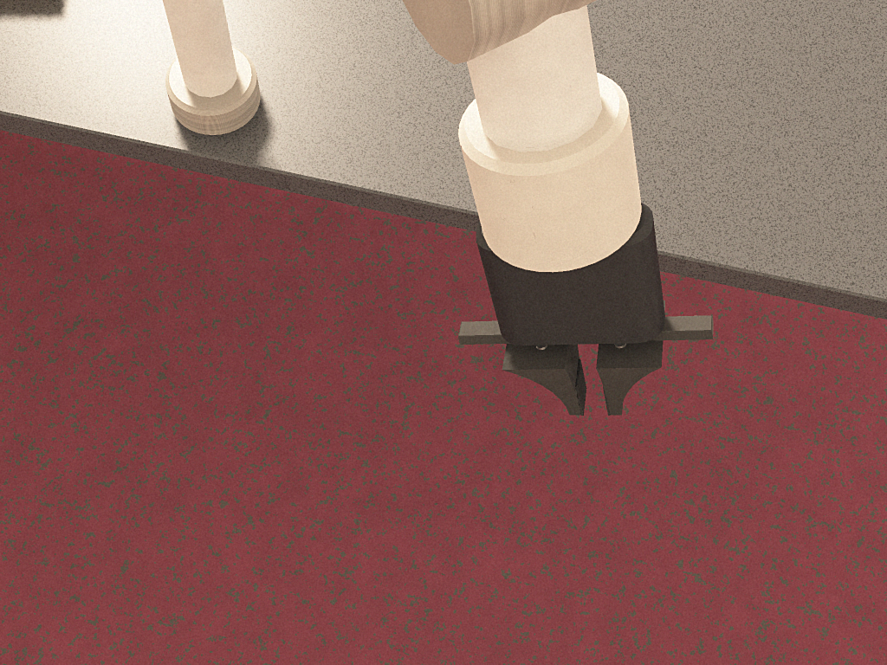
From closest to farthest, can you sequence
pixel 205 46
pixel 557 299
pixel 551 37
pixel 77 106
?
1. pixel 551 37
2. pixel 557 299
3. pixel 205 46
4. pixel 77 106

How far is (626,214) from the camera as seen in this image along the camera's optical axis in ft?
1.531

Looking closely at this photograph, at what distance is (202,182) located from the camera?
1.977m

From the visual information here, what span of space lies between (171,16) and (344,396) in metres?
0.936

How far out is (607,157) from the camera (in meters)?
0.441

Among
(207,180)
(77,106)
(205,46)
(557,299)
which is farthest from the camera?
(207,180)

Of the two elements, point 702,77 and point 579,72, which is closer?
point 579,72

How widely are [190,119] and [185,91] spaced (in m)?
0.023

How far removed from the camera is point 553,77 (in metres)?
0.419

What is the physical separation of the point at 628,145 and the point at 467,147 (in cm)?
5.9

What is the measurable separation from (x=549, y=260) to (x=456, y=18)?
111mm

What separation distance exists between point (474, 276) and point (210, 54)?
96.9 centimetres

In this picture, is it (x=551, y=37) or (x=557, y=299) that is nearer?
(x=551, y=37)

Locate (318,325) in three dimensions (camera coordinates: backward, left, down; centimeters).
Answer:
(-186.9, 18.9, -1.1)

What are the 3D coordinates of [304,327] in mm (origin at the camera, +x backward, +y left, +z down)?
(-1867, 209, -7)

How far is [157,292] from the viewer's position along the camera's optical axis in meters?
1.888

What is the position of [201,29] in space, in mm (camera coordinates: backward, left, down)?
(-952, 186, -233)

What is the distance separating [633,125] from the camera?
1.066 m

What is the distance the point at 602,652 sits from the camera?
5.452 ft

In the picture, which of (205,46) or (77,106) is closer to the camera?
(205,46)

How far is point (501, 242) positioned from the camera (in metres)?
0.473

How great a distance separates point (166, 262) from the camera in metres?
1.911

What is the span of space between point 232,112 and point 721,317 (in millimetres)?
1063
